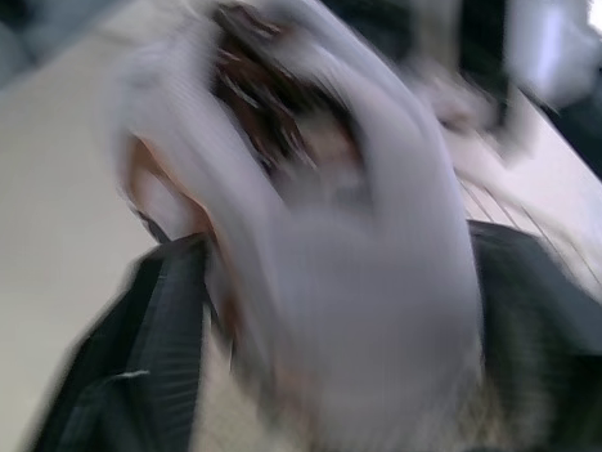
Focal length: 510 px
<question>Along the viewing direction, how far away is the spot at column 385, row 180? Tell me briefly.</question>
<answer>It's 0.087 m away.</answer>
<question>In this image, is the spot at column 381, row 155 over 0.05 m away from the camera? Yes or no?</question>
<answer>Yes.</answer>
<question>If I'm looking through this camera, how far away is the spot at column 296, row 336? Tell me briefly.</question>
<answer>The camera is 0.085 m from the spot at column 296, row 336.</answer>
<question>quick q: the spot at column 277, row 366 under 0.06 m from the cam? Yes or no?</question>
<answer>No.</answer>
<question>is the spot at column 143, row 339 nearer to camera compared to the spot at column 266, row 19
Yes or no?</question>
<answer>Yes.</answer>
